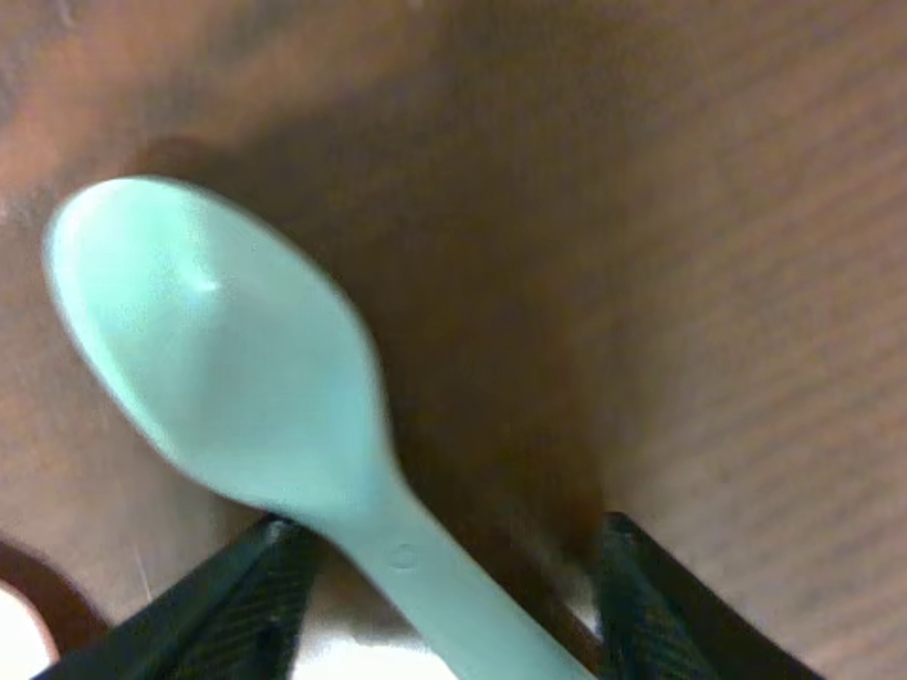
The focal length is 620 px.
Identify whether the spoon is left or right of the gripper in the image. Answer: left
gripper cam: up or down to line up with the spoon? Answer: up
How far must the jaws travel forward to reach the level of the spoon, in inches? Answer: 0.3
